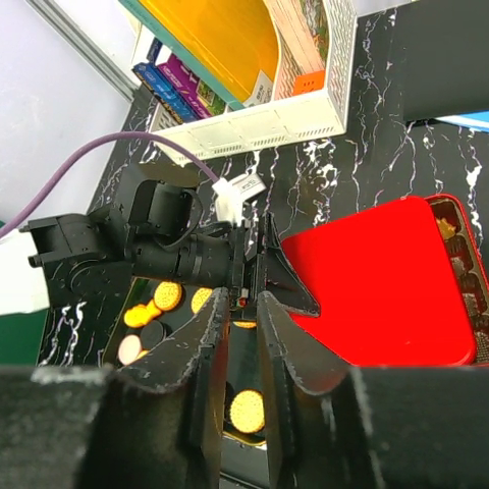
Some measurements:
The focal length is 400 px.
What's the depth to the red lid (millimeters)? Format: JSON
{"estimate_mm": 413}
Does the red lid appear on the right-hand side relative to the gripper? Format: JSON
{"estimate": true}
